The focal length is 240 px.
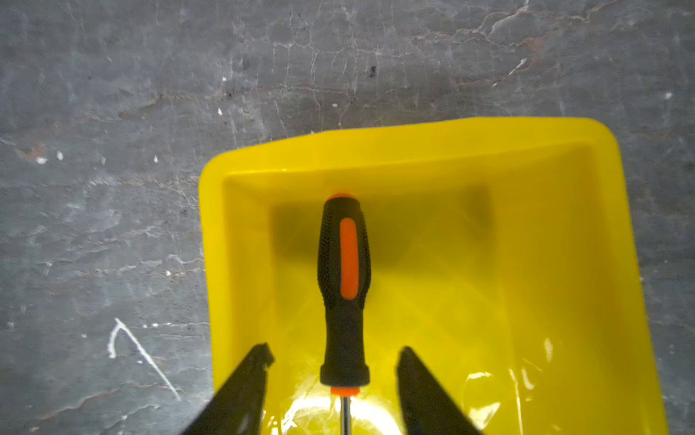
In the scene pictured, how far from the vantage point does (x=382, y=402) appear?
0.162m

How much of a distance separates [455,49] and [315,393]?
0.252m

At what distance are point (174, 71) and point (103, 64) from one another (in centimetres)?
5.3

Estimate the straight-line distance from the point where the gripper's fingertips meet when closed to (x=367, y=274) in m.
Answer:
0.041

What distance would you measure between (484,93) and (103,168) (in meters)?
0.286

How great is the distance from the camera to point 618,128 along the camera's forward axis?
0.599 feet

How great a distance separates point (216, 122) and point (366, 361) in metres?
0.191

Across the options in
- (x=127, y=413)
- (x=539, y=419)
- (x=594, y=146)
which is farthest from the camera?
(x=127, y=413)

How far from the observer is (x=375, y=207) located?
0.171 meters

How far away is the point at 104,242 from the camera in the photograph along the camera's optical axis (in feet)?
0.569

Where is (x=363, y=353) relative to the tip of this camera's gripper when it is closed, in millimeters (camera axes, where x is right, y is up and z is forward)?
(14, -8, 17)

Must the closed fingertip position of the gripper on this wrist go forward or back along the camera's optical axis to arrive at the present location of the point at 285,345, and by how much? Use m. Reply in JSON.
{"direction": "forward", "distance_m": 0.067}

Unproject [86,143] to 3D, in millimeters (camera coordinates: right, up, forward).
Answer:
(-181, 50, 178)

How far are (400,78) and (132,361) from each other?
270 millimetres

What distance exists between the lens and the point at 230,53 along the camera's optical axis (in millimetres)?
183

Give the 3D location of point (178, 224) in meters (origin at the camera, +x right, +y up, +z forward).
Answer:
(-0.112, -0.006, 0.175)

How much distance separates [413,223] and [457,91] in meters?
0.101

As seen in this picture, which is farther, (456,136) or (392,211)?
(392,211)

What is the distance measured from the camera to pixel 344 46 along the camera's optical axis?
7.27 inches

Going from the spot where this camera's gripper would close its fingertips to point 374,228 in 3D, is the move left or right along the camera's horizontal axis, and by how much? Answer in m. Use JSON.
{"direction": "right", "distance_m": 0.028}

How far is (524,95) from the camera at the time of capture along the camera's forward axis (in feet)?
0.603

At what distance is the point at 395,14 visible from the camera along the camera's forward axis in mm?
187

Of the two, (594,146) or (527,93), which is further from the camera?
(527,93)

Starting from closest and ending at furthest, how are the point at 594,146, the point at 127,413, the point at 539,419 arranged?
the point at 594,146 < the point at 539,419 < the point at 127,413

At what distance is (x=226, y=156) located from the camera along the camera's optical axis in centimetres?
10.5

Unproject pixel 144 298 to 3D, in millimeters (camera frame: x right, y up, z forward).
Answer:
(-134, -54, 171)

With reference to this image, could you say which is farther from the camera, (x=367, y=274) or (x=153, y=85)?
(x=153, y=85)
